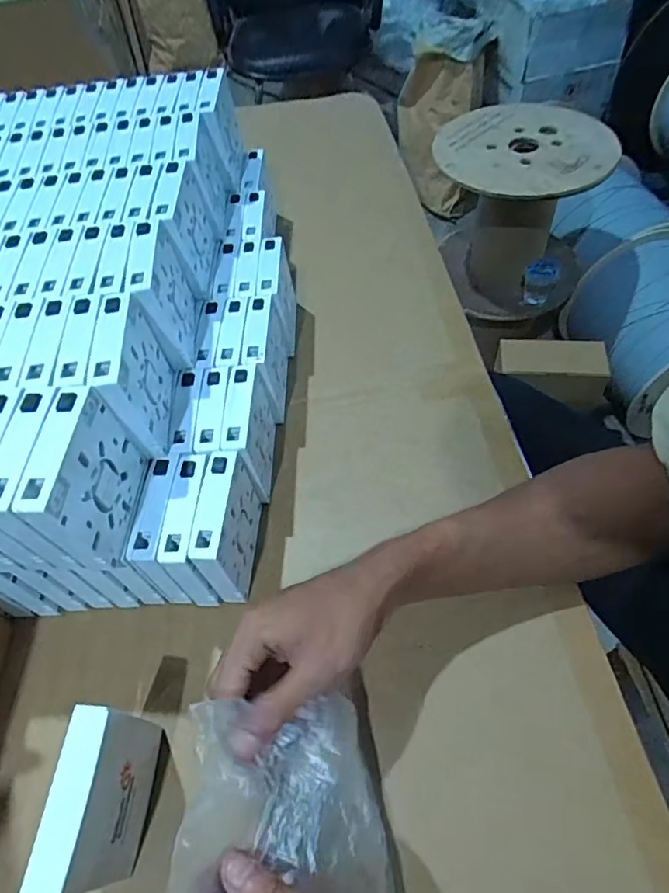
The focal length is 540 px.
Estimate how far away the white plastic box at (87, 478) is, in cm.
34.0
